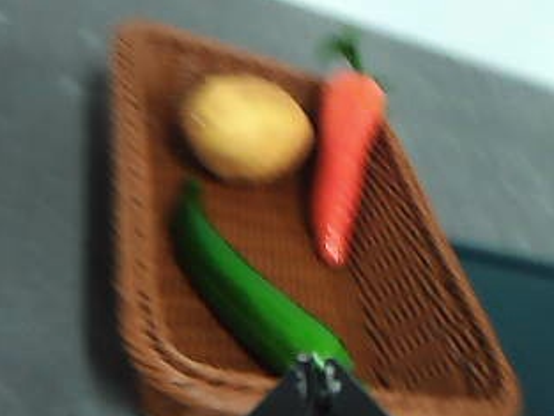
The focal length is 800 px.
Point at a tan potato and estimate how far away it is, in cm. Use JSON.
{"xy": [243, 130], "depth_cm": 46.1}
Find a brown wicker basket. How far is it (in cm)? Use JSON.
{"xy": [140, 362], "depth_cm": 29.9}
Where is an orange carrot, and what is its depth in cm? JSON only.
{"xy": [346, 160], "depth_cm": 50.3}
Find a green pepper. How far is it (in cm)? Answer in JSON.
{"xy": [246, 292], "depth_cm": 39.0}
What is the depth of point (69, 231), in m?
0.423
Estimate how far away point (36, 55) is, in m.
0.532
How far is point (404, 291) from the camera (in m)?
0.454
